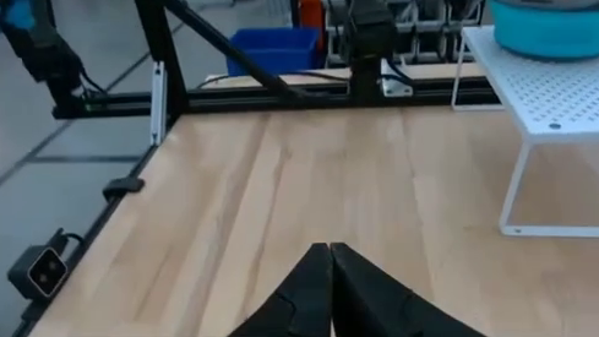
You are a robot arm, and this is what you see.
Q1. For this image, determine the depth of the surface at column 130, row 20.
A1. The surface at column 130, row 20 sits about 160.5 inches away.

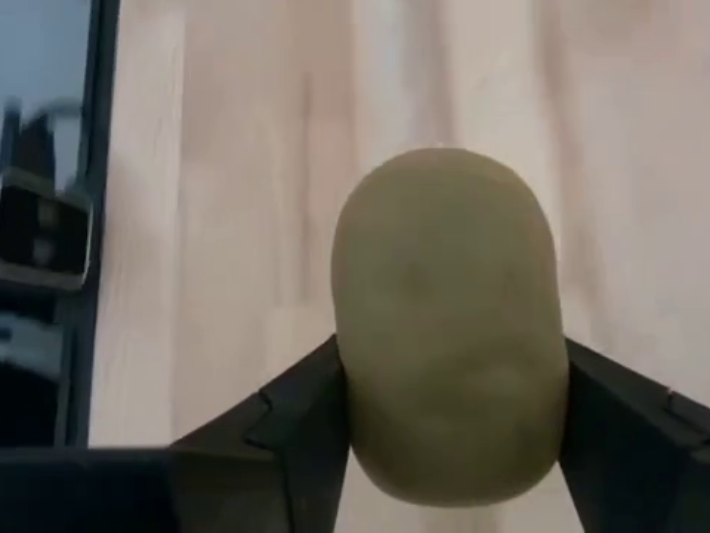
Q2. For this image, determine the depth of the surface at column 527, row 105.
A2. The surface at column 527, row 105 sits about 7.8 inches away.

